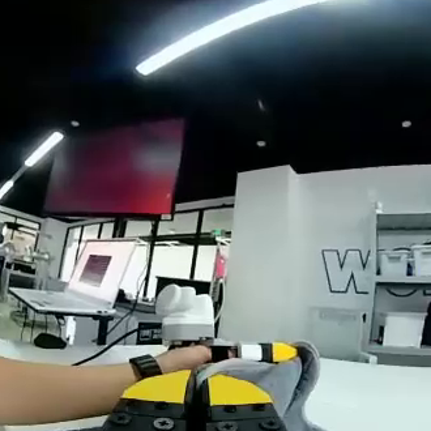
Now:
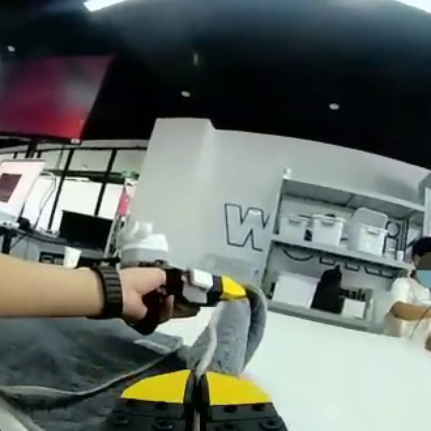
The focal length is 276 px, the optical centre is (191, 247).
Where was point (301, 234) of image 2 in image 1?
[402, 269]
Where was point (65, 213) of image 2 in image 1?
[160, 279]
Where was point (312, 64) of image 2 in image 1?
[374, 84]
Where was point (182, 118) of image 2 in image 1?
[262, 169]
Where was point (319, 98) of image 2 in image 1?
[390, 119]
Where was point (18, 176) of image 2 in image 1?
[108, 257]
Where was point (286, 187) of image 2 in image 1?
[380, 222]
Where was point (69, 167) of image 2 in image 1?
[158, 233]
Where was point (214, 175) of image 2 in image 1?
[306, 223]
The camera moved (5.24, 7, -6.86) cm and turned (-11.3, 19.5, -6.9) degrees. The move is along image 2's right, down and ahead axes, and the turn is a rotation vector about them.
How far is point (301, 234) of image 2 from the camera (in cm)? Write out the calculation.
Same point in image 1: (402, 269)
Lens distortion: too large to triangulate
Estimated depth ~ 239.3 cm
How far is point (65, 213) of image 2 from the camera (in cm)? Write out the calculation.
Same point in image 1: (160, 279)
Lens distortion: too large to triangulate
Estimated depth ~ 414.5 cm
